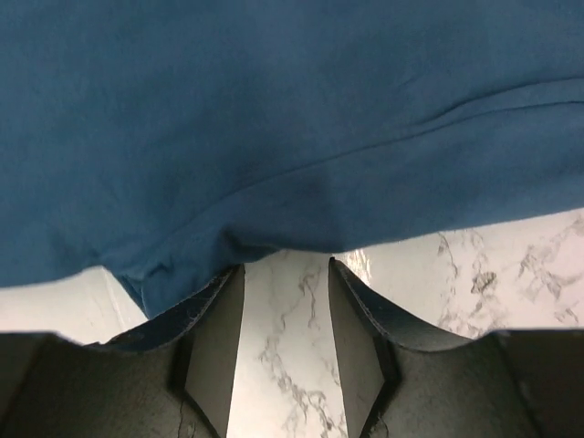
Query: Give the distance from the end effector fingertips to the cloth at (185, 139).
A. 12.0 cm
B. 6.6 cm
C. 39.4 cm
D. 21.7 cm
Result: B
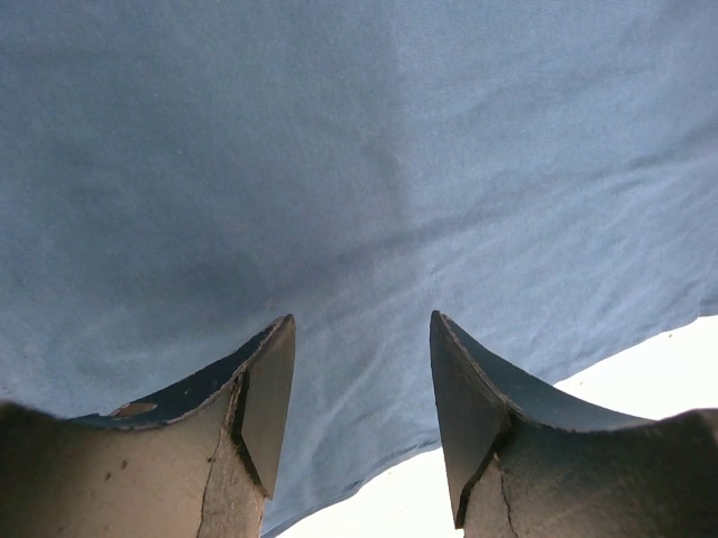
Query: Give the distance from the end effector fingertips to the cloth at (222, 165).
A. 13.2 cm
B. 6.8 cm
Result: B
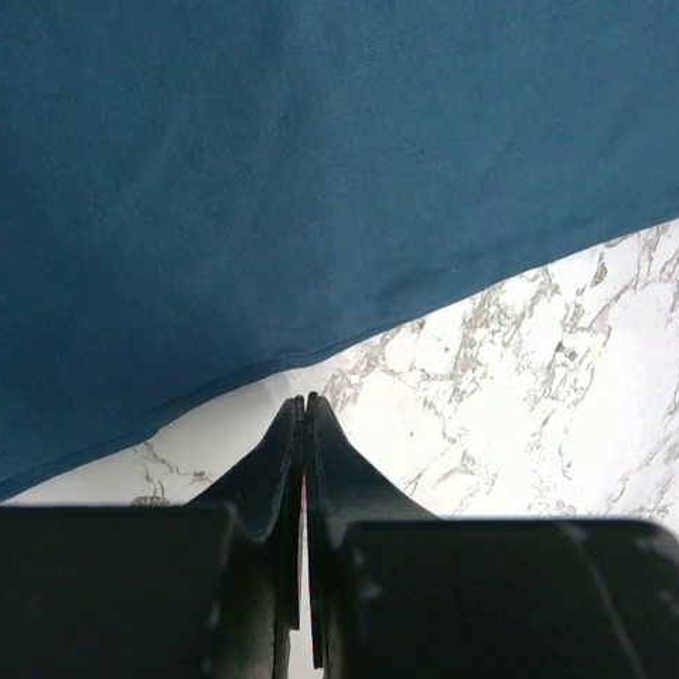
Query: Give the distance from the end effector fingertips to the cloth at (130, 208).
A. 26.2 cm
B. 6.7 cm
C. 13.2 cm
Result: B
